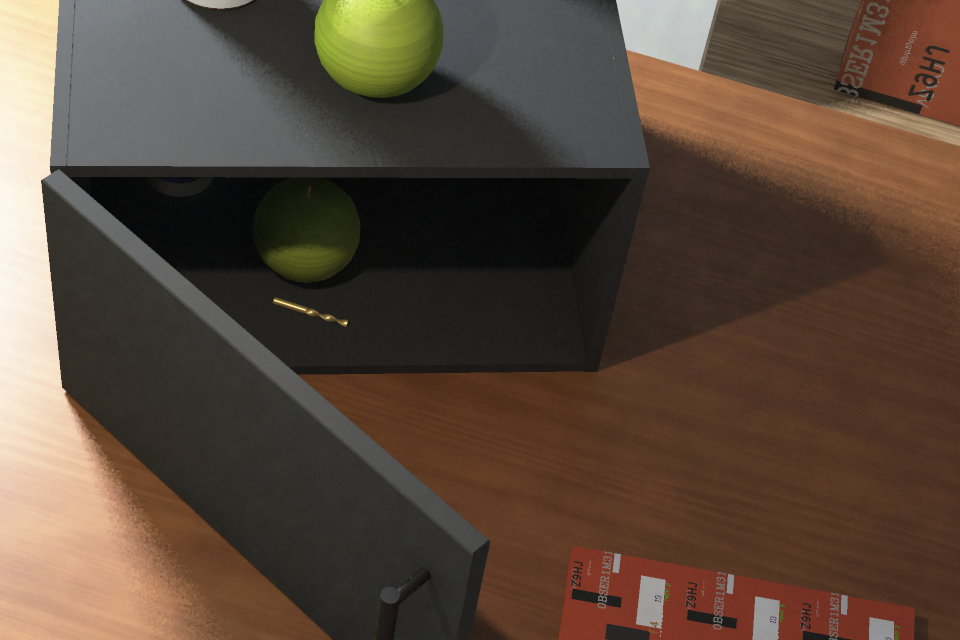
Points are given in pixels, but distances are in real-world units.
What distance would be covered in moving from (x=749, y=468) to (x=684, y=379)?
0.086 metres

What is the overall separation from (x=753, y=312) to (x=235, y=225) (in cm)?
39.5

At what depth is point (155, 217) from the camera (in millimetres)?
1442

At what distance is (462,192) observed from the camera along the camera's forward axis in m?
1.491

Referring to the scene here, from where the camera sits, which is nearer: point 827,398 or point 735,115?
point 827,398

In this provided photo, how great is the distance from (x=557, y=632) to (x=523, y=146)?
0.318 metres

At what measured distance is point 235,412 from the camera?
1163 millimetres

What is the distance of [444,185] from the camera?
4.899 feet

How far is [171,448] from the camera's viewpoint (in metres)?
1.264

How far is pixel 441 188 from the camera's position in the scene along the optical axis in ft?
4.891

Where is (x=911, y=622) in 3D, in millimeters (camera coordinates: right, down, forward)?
(287, 201, 1289)

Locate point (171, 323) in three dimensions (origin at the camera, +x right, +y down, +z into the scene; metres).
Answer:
(-0.185, 0.002, 1.158)

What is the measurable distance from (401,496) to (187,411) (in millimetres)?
206

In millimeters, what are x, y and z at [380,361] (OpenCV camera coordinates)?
(-71, 30, 1380)

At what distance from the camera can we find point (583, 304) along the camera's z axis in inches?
55.42

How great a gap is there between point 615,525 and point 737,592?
3.79 inches

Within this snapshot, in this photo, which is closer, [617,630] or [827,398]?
[617,630]

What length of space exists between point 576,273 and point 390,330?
0.481 ft

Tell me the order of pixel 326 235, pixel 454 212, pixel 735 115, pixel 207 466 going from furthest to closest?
1. pixel 735 115
2. pixel 454 212
3. pixel 326 235
4. pixel 207 466

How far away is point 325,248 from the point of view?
4.499 feet

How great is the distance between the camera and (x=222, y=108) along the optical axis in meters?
1.232

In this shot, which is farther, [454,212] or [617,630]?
[454,212]

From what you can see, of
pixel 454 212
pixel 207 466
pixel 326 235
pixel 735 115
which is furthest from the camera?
pixel 735 115
